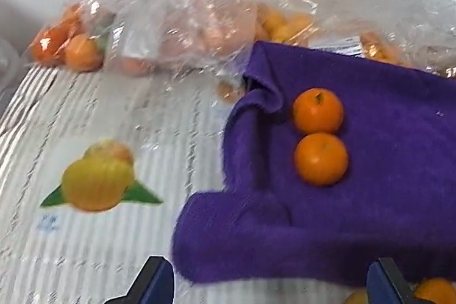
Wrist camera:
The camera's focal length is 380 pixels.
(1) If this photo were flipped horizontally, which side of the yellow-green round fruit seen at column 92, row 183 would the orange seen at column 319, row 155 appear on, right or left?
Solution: left
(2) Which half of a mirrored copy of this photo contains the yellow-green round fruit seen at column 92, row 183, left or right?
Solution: right
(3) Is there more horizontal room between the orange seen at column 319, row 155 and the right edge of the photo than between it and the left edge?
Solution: no
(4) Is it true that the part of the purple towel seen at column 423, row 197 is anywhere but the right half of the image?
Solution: no
